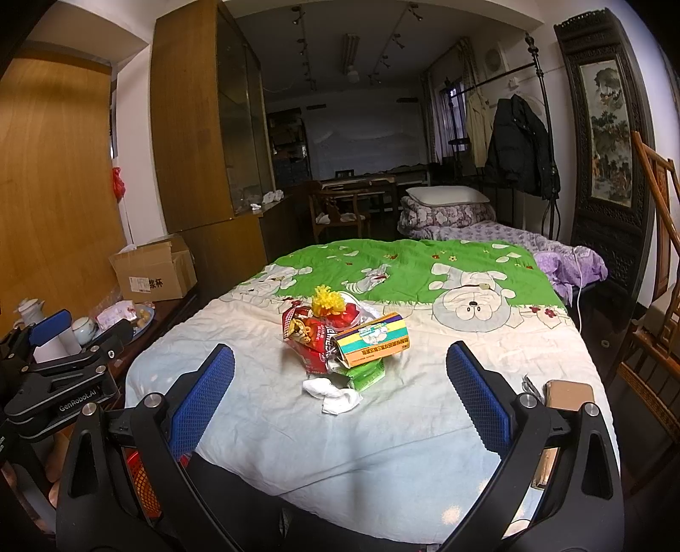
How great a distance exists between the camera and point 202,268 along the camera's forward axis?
1.204 metres

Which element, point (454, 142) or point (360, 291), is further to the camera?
point (454, 142)

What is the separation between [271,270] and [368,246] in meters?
0.363

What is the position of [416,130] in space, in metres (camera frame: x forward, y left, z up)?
(3.739, -1.234, 2.313)

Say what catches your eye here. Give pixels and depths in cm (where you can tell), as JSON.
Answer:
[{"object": "wooden chair", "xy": [655, 323]}, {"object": "yellow-green carton", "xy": [367, 374], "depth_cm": 34.9}, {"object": "brown wallet", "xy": [568, 395]}, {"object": "crumpled white tissue", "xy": [334, 393], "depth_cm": 32.4}, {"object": "yellow pompom", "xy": [327, 299], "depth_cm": 38.5}, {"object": "bed", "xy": [264, 429], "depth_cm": 29.5}]

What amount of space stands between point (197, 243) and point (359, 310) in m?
1.086

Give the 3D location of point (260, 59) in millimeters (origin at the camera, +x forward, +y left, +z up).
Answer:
(2166, 936, 2440)

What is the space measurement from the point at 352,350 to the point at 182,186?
121.4cm

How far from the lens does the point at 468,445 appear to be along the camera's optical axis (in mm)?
228

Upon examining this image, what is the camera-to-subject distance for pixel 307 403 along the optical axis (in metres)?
0.334

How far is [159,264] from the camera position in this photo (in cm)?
94.9

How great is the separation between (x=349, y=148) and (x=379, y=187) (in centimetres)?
161.0

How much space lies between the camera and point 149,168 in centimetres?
101.9

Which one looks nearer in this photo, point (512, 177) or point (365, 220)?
point (512, 177)

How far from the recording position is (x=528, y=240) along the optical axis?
4.598 feet

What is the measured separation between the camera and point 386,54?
2463mm

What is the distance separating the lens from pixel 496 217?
6.899 feet

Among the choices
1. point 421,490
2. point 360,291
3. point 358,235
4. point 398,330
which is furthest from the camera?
point 358,235
